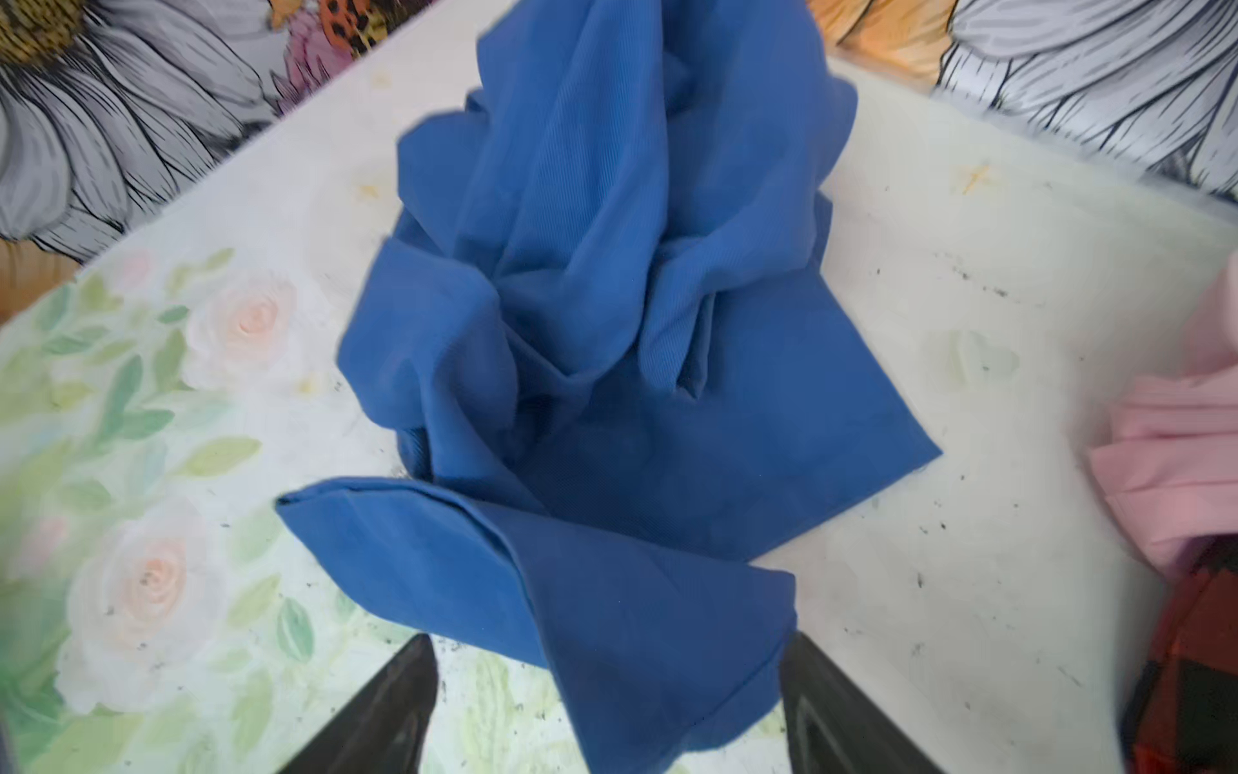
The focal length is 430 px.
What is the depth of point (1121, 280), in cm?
26.1
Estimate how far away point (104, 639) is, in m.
0.26
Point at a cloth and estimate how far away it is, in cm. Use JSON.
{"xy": [603, 350], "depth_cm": 20.0}
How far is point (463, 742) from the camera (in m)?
0.22
